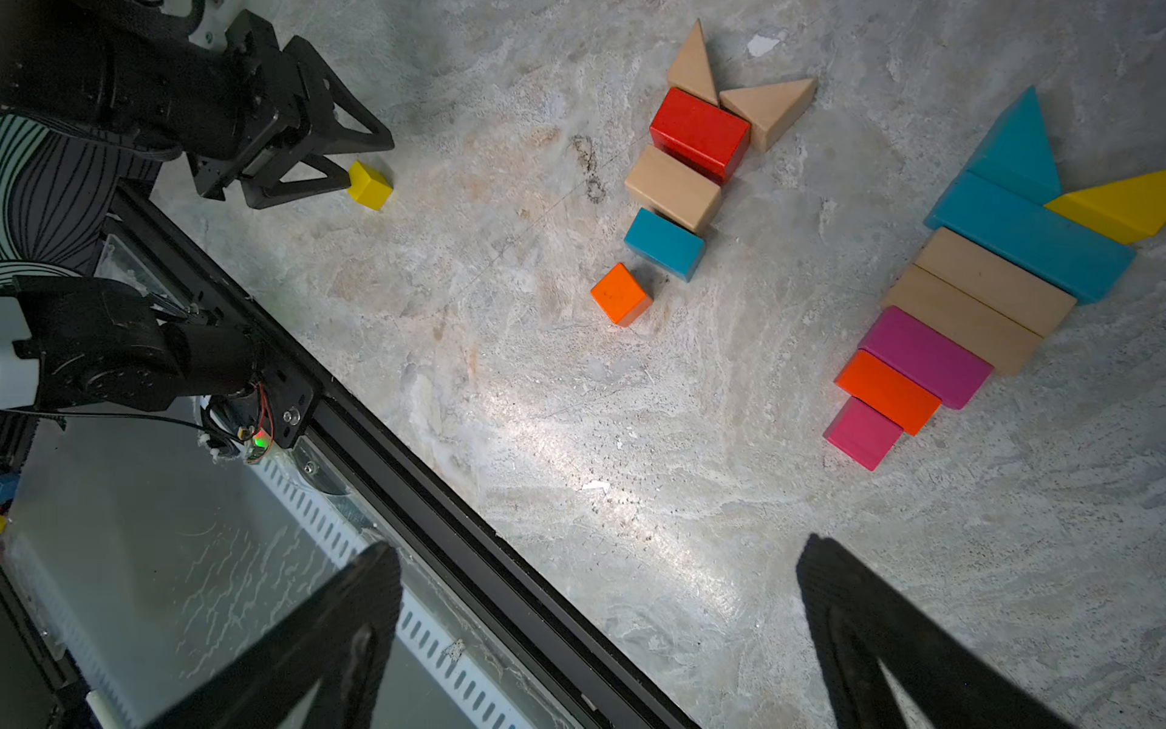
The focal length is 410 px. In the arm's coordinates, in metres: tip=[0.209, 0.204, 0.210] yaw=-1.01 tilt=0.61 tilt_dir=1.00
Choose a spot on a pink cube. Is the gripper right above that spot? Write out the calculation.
Pink cube: pixel (861, 432)
Going straight down, the gripper lands at: (677, 462)
Offset right in the image ~ 0.112 m
Offset up in the image ~ 0.024 m
Image right, in the arm's axes = (cos(yaw), sin(yaw)) = (cos(-1.01), sin(-1.01)) = (0.532, -0.847)
Image up, in the arm's axes = (-sin(yaw), cos(yaw)) = (0.847, 0.532)
Move = offset right * image right + offset up * image up = 0.112 * (0.532, -0.847) + 0.024 * (0.847, 0.532) = (0.080, -0.082) m
Target = tip + move = (0.209, 0.204) + (0.080, -0.082) = (0.289, 0.122) m
Length of the move = sqrt(0.080**2 + (-0.082)**2) = 0.115 m
Lined up (within 0.02 m)? 0.115 >= 0.02, so no
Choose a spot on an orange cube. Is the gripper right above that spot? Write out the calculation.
Orange cube: pixel (620, 294)
Going straight down, the gripper lands at: (677, 462)
Offset right in the image ~ -0.037 m
Offset up in the image ~ 0.111 m
Image right, in the arm's axes = (cos(yaw), sin(yaw)) = (cos(-1.01), sin(-1.01)) = (0.532, -0.847)
Image up, in the arm's axes = (-sin(yaw), cos(yaw)) = (0.847, 0.532)
Move = offset right * image right + offset up * image up = -0.037 * (0.532, -0.847) + 0.111 * (0.847, 0.532) = (0.074, 0.090) m
Target = tip + move = (0.209, 0.204) + (0.074, 0.090) = (0.283, 0.294) m
Length of the move = sqrt(0.074**2 + 0.090**2) = 0.117 m
Lined up (within 0.02 m)? 0.117 >= 0.02, so no
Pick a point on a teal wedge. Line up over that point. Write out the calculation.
Teal wedge: pixel (1018, 149)
Going straight down, the gripper lands at: (677, 462)
Offset right in the image ~ 0.188 m
Offset up in the image ~ 0.170 m
Image right, in the arm's axes = (cos(yaw), sin(yaw)) = (cos(-1.01), sin(-1.01)) = (0.532, -0.847)
Image up, in the arm's axes = (-sin(yaw), cos(yaw)) = (0.847, 0.532)
Move = offset right * image right + offset up * image up = 0.188 * (0.532, -0.847) + 0.170 * (0.847, 0.532) = (0.244, -0.069) m
Target = tip + move = (0.209, 0.204) + (0.244, -0.069) = (0.453, 0.135) m
Length of the move = sqrt(0.244**2 + (-0.069)**2) = 0.254 m
Already lined up (within 0.02 m)? 0.254 >= 0.02, so no
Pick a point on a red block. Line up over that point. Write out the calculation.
Red block: pixel (699, 132)
Going straight down, the gripper lands at: (677, 462)
Offset right in the image ~ 0.020 m
Offset up in the image ~ 0.208 m
Image right, in the arm's axes = (cos(yaw), sin(yaw)) = (cos(-1.01), sin(-1.01)) = (0.532, -0.847)
Image up, in the arm's axes = (-sin(yaw), cos(yaw)) = (0.847, 0.532)
Move = offset right * image right + offset up * image up = 0.020 * (0.532, -0.847) + 0.208 * (0.847, 0.532) = (0.187, 0.094) m
Target = tip + move = (0.209, 0.204) + (0.187, 0.094) = (0.396, 0.298) m
Length of the move = sqrt(0.187**2 + 0.094**2) = 0.209 m
Already lined up (within 0.02 m)? 0.209 >= 0.02, so no
